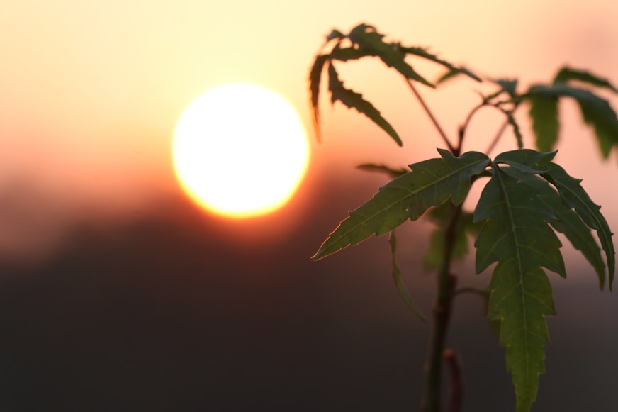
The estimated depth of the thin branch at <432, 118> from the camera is 24cm.
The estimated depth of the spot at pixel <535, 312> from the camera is 18cm.
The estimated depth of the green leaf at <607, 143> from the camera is 28cm.
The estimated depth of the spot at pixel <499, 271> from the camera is 18cm.
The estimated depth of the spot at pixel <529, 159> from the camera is 20cm.
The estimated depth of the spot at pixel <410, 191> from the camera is 19cm.
